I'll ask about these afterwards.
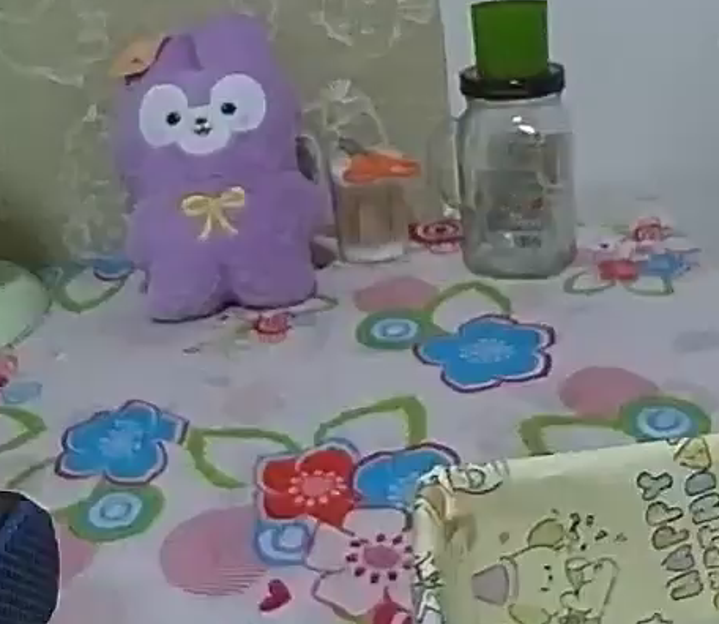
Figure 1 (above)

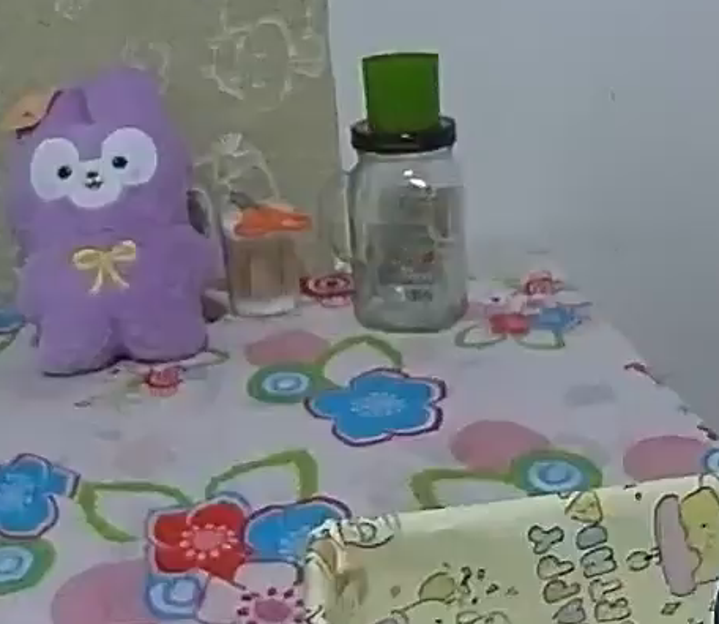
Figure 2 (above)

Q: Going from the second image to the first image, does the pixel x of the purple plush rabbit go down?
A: no
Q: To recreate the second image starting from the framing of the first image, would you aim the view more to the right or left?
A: right
